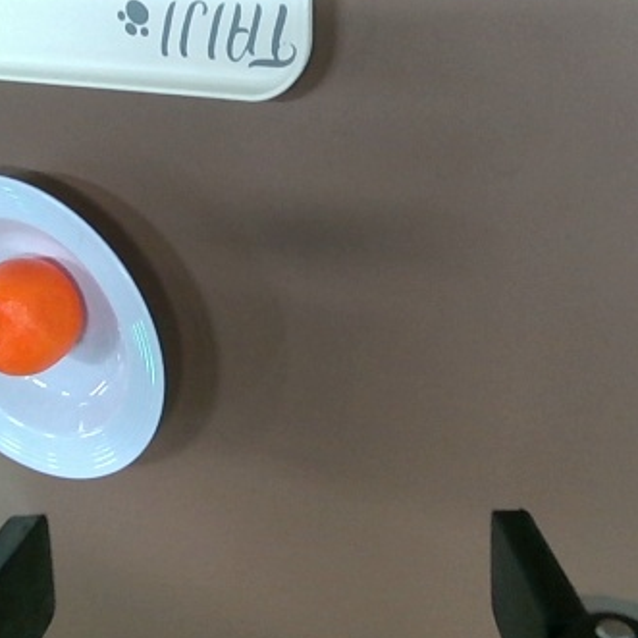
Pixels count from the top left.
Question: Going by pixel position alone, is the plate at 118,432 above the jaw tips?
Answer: Yes.

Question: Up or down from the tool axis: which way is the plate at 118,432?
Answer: Move down.

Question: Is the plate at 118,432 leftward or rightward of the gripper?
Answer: Hmm, left.

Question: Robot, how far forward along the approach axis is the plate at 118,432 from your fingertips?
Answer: Something like 316 millimetres.

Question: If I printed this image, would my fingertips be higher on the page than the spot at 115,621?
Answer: Yes.

